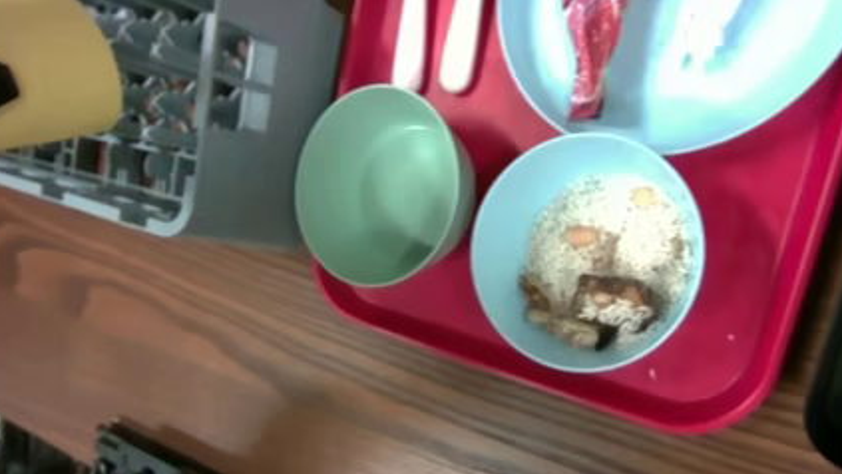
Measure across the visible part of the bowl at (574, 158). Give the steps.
Physical size: about 12.2 cm
Opposite edges: (588, 134), (588, 371)
Size in pixels = 371 - 134 = 237 px
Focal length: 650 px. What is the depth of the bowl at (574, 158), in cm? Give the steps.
Depth = focal length * physical size / size in pixels = 650 * 12.2 / 237 = 33.5 cm
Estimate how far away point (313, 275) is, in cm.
47.4
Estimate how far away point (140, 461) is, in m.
0.545
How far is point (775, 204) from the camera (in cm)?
32.1
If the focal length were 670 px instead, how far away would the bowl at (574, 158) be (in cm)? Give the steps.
Depth = focal length * physical size / size in pixels = 670 * 12.2 / 237 = 34.5 cm
